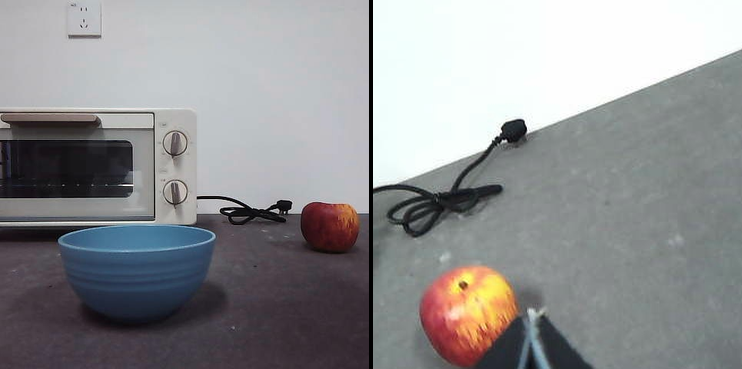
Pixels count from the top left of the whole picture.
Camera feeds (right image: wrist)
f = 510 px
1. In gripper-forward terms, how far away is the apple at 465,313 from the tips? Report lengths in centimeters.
20.4 cm
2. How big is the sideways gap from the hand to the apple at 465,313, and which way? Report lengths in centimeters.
left: 4.8 cm
